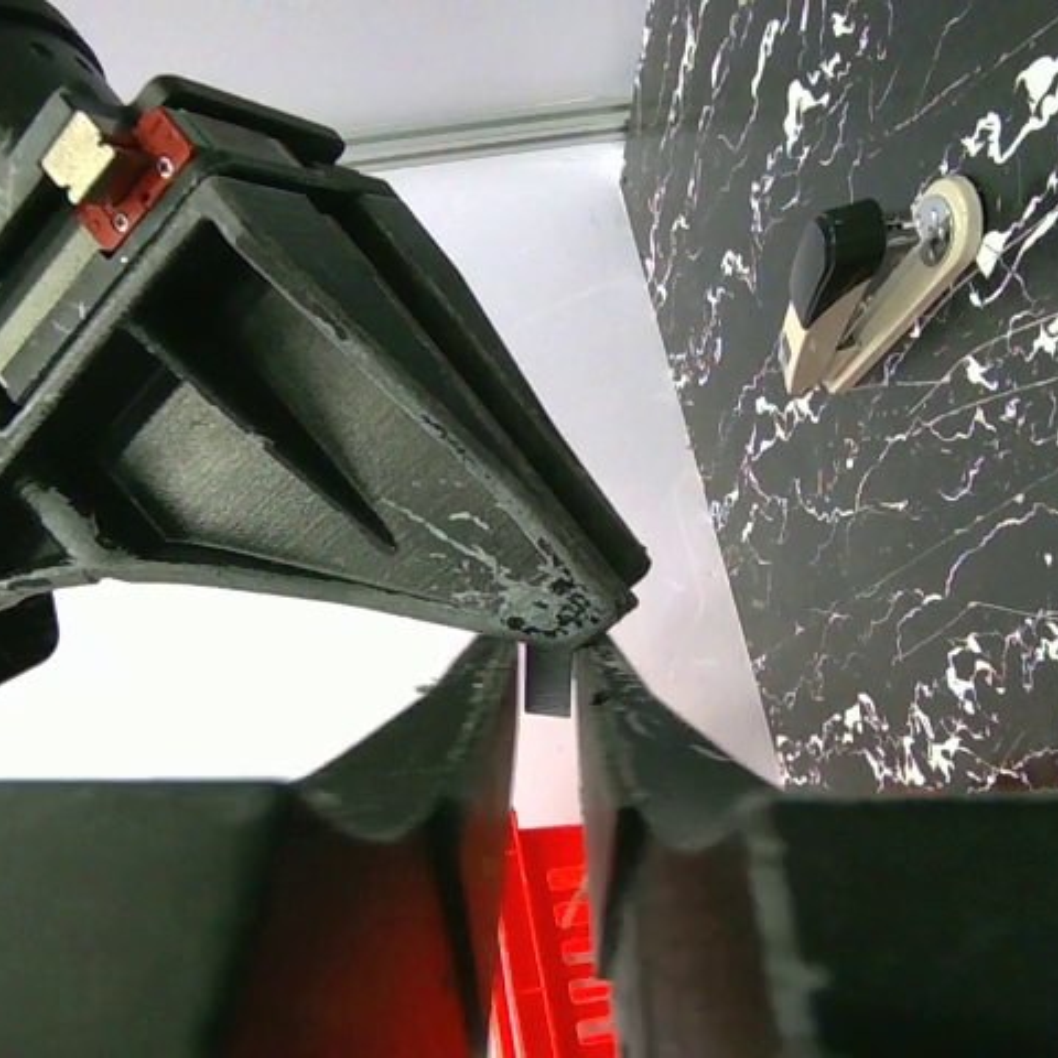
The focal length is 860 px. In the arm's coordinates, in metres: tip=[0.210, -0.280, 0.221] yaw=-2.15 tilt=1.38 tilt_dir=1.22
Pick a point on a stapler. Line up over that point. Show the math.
Stapler: pixel (845, 325)
Spot straight below the gripper: right of the picture
Error right in the picture ≈ -0.189 m
Error up in the picture ≈ -0.162 m
Picture right, in the arm's axes = (cos(yaw), sin(yaw)) = (cos(-2.15), sin(-2.15)) = (-0.547, -0.837)
Picture up, in the arm's axes = (-sin(yaw), cos(yaw)) = (0.837, -0.547)
Move = error right · picture right + error up · picture up = -0.189 · (-0.547, -0.837) + (-0.162) · (0.837, -0.547) = (-0.032, 0.247) m
Target = tip + move = (0.210, -0.280) + (-0.032, 0.247) = (0.178, -0.033) m
Length of the move = √((-0.032)² + 0.247²) = 0.249 m
Lined up before moving (within 0.02 m)? 0.249 ≥ 0.02, so no
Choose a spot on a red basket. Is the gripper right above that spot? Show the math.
Red basket: pixel (549, 997)
Spot straight below the gripper: right of the picture
Error right in the picture ≈ 0.055 m (measured parallel to the ground, though from here the point appears left of the landing spot)
Error up in the picture ≈ -0.260 m
Picture right, in the arm's axes = (cos(yaw), sin(yaw)) = (cos(-2.15), sin(-2.15)) = (-0.547, -0.837)
Picture up, in the arm's axes = (-sin(yaw), cos(yaw)) = (0.837, -0.547)
Move = error right · picture right + error up · picture up = 0.055 · (-0.547, -0.837) + (-0.260) · (0.837, -0.547) = (-0.248, 0.096) m
Target = tip + move = (0.210, -0.280) + (-0.248, 0.096) = (-0.038, -0.184) m
Length of the move = √((-0.248)² + 0.096²) = 0.266 m
Lined up (within 0.02 m)? 0.266 ≥ 0.02, so no
